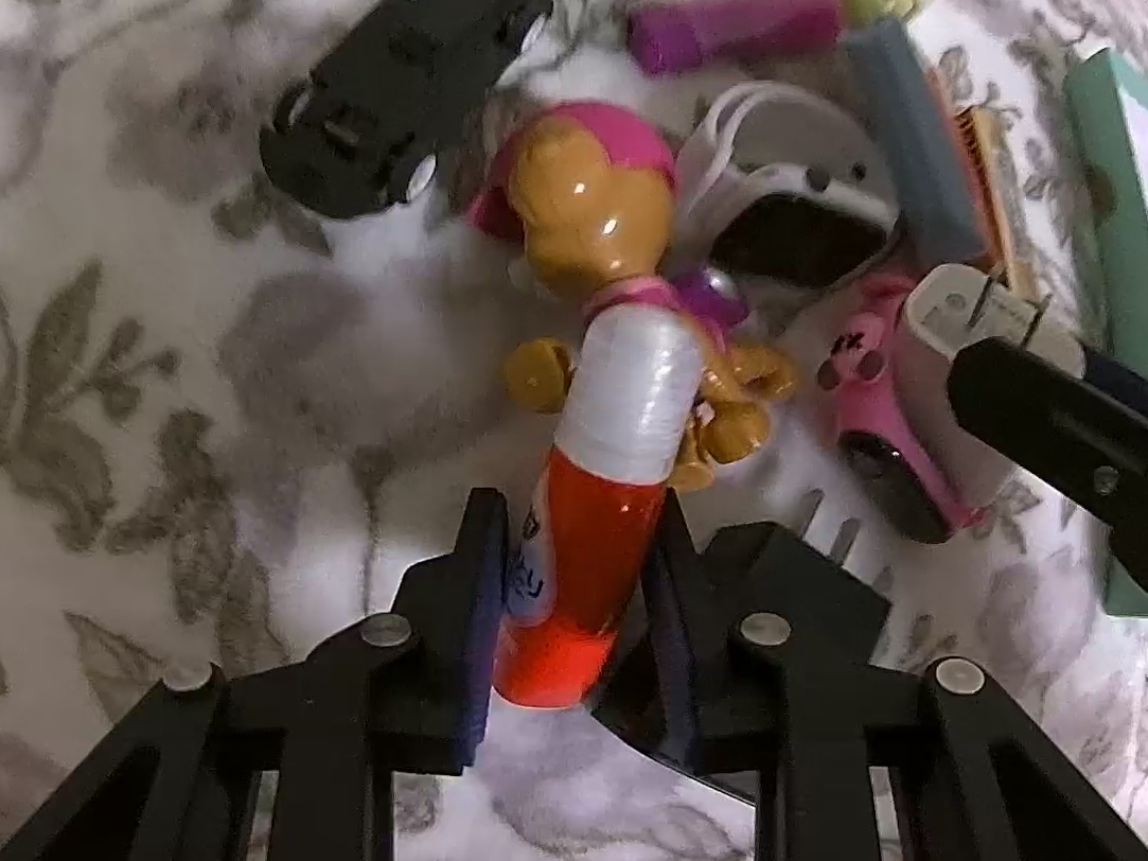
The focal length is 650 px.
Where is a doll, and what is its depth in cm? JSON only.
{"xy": [582, 185], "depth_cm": 10.8}
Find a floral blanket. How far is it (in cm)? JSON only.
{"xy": [65, 419], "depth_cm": 11.4}
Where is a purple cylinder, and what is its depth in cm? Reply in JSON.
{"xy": [688, 36], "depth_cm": 15.8}
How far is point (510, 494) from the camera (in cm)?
13.2
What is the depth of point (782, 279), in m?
0.155
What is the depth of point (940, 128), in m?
0.135
